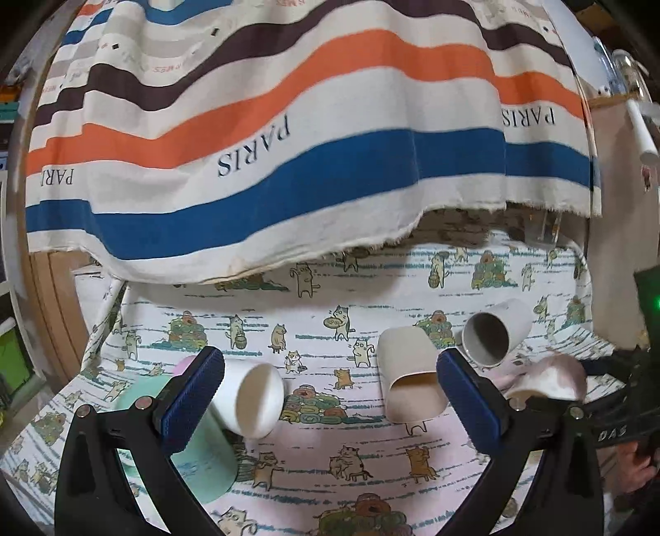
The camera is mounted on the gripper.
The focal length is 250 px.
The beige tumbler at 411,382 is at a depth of 10.6 inches.
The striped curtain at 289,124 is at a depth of 9.4 inches.
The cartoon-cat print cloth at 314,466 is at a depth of 7.0 inches.
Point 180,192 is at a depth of 11.4 inches.
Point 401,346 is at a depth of 10.0 inches.
